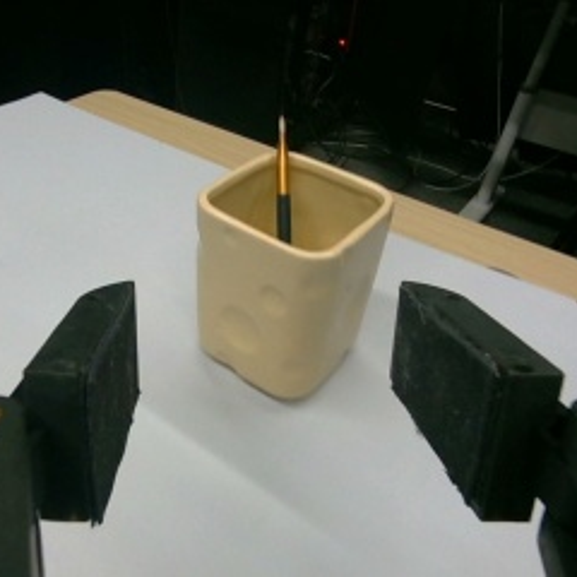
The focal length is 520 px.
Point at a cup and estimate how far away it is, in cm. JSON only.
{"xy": [294, 287], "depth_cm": 23.8}
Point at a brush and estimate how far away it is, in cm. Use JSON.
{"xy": [284, 181], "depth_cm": 29.3}
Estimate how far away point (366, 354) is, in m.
0.329
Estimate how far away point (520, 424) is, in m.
0.070
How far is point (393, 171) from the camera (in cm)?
179.3
